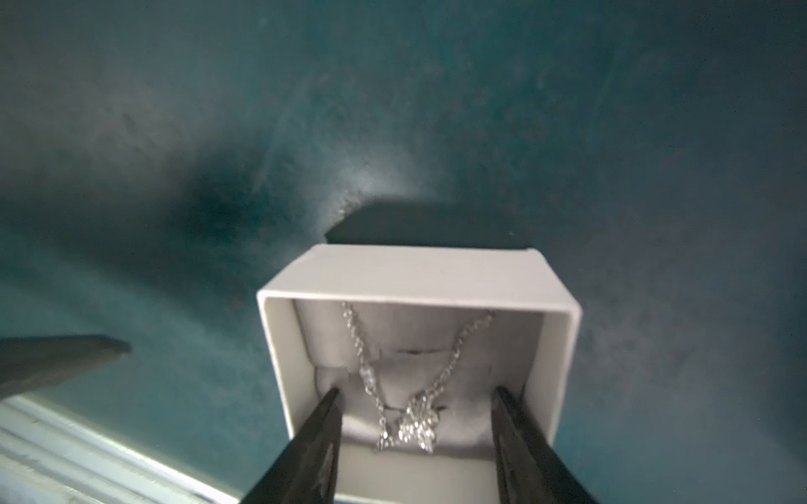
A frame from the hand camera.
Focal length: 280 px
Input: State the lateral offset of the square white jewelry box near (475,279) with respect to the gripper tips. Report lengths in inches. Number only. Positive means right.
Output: 0.6
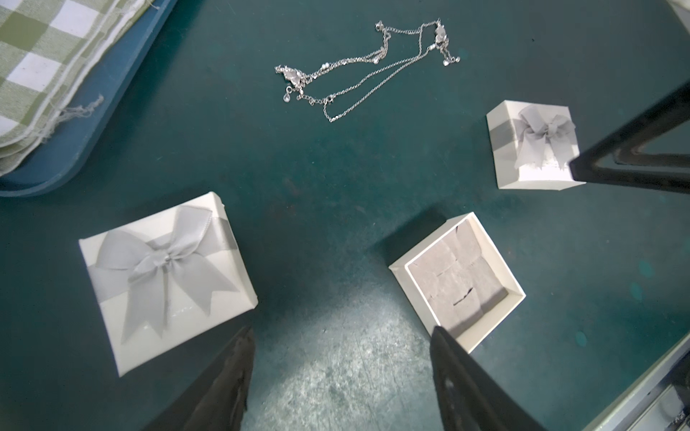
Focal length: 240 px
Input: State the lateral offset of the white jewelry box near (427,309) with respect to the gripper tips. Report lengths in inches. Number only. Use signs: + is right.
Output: 2.4
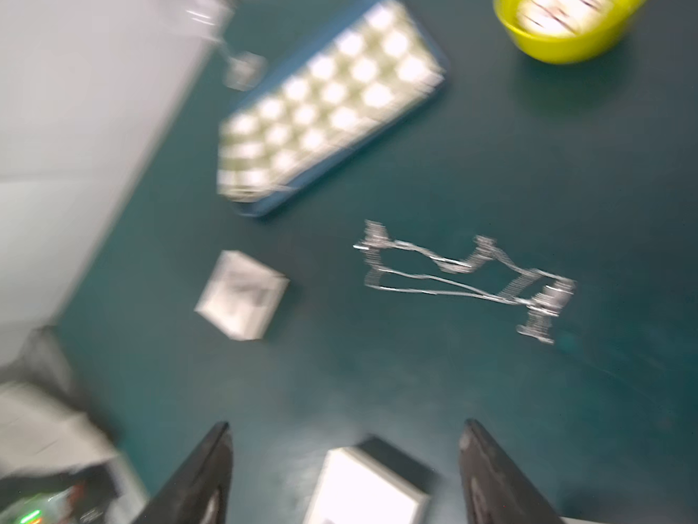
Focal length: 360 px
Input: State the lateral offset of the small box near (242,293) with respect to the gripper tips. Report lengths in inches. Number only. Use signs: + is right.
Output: -4.3
